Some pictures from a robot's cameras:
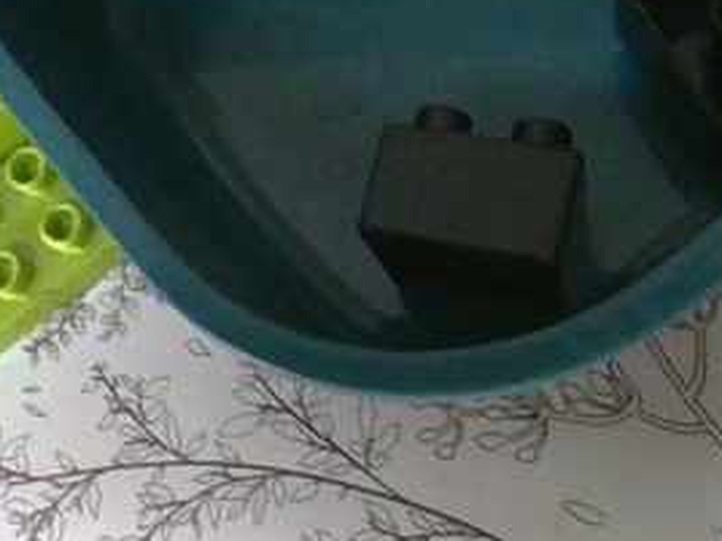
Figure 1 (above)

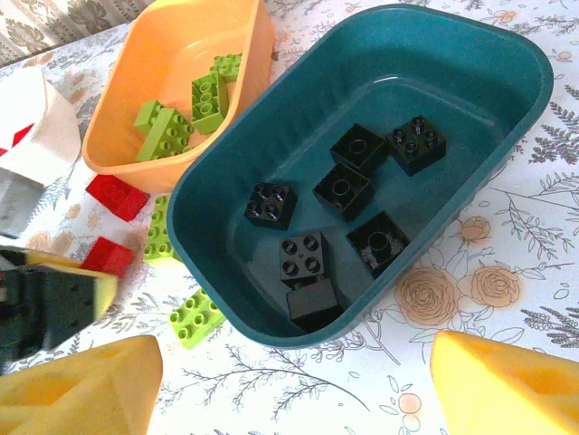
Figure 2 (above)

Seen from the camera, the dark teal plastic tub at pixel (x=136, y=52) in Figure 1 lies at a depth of 22.0 cm.
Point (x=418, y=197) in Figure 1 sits 16.8 cm from the camera.
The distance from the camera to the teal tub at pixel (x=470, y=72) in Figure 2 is 25.4 cm.
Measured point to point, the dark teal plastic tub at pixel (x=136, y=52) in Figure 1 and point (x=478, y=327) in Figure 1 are 9.3 cm apart.
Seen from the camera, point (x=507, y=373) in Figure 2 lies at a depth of 6.8 cm.
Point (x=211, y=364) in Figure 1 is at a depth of 20.5 cm.
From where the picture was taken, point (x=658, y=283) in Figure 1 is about 12.6 cm away.
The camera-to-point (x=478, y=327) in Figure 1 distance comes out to 19.0 cm.
